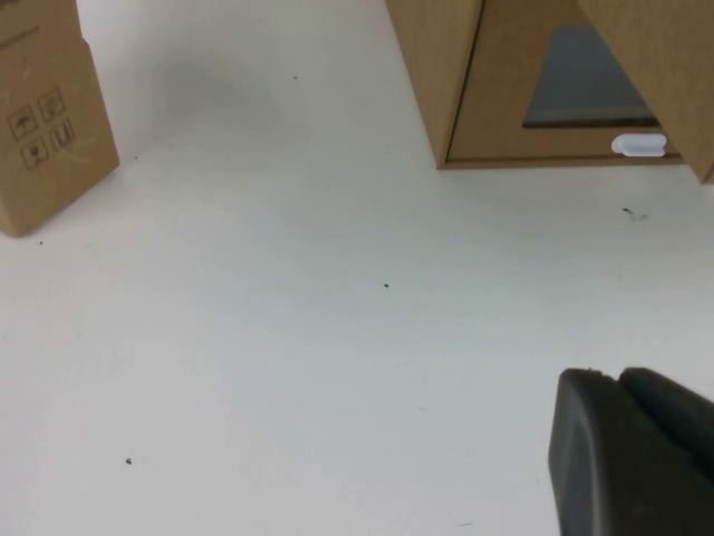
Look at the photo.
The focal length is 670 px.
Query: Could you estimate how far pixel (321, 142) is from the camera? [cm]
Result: Pixel (321, 142) sits about 47.4 cm away.
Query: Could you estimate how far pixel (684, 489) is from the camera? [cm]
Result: Pixel (684, 489) sits about 7.2 cm away.
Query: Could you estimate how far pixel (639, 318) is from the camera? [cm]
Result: Pixel (639, 318) sits about 36.9 cm away.
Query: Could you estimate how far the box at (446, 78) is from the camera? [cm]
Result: The box at (446, 78) sits about 42.4 cm away.
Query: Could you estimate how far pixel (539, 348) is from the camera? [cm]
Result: Pixel (539, 348) sits about 35.4 cm away.
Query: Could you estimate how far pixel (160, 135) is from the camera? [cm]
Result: Pixel (160, 135) sits about 47.7 cm away.
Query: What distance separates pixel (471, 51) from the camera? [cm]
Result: Approximately 39.0 cm.
